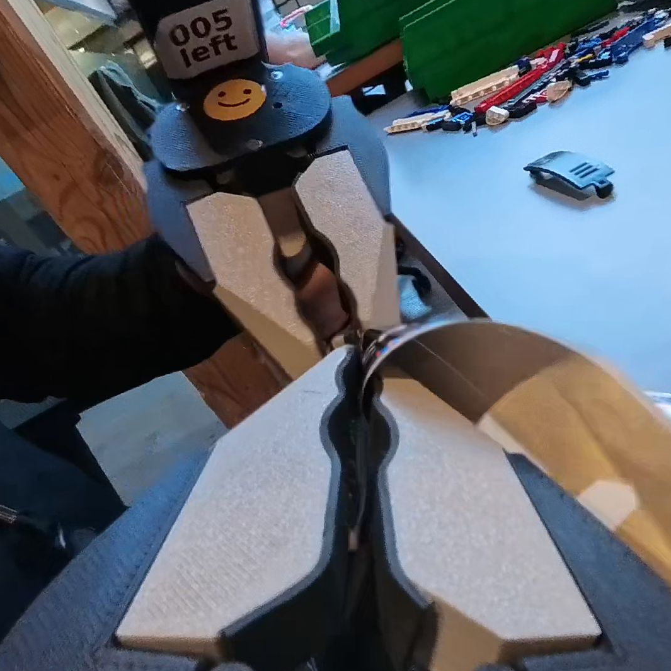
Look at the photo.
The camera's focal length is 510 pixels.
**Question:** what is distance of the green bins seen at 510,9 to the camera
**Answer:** The green bins seen at 510,9 sits 28.7 inches from the camera.

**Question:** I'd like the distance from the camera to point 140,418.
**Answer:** The estimated depth of point 140,418 from the camera is 86.1 inches.

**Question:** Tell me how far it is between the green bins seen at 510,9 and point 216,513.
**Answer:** The straight-line distance between the green bins seen at 510,9 and point 216,513 is 32.6 inches.

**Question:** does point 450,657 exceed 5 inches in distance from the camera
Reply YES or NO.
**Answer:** NO

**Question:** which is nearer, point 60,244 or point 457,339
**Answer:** Of point 60,244 and point 457,339, the camera is closer to point 457,339.

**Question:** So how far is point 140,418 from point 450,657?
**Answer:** Measured in 3D, the distance from point 140,418 to point 450,657 is 90.9 inches.

